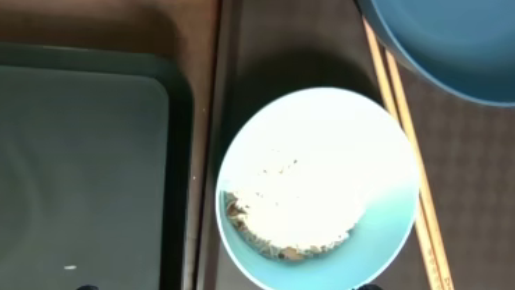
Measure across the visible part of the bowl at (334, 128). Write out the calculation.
Real size ≈ 12.0 cm
Edge pixels: (241, 270), (392, 119)
Apparent size = √((392 − 241)² + (270 − 119)²) = 214 px
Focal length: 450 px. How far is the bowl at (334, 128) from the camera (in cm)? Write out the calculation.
Depth = focal length × real size ÷ apparent size = 450 × 12.0 ÷ 214 = 25.2 cm
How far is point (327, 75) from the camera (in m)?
0.293
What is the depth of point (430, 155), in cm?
31.5
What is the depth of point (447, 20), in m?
0.304
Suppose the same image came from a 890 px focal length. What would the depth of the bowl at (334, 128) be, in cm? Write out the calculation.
Depth = focal length × real size ÷ apparent size = 890 × 12.0 ÷ 214 = 49.9 cm
